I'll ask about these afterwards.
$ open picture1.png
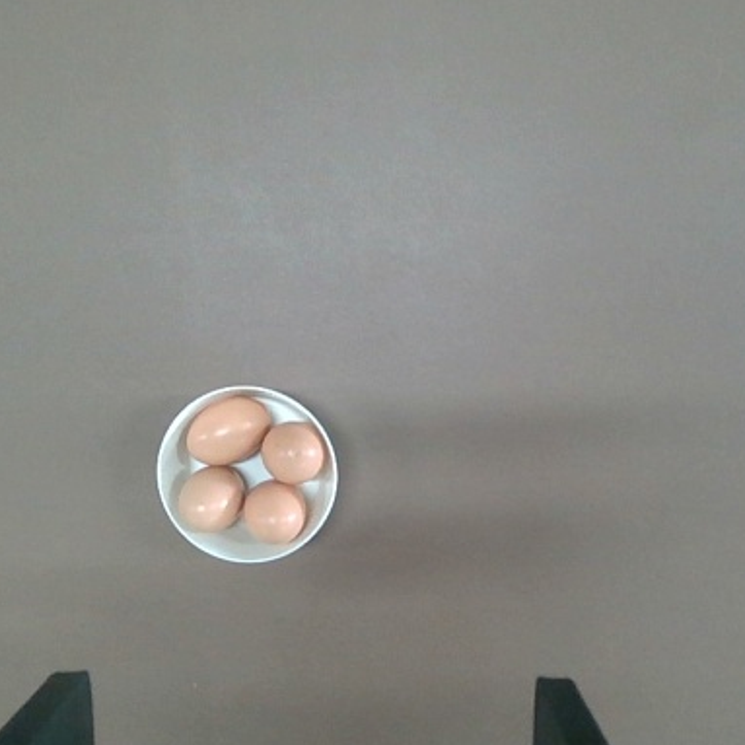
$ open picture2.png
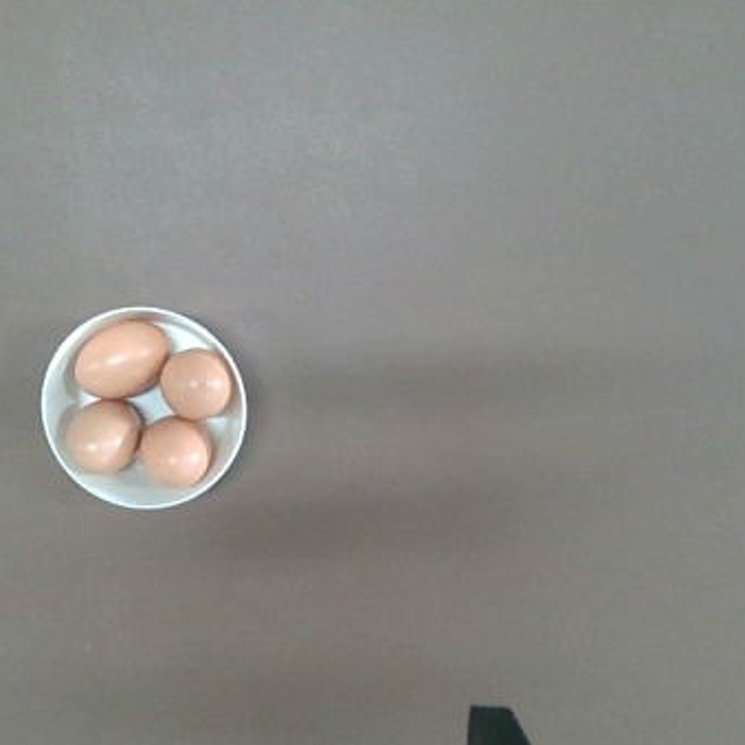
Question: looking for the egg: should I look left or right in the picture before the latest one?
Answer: left

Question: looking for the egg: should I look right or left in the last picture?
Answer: left

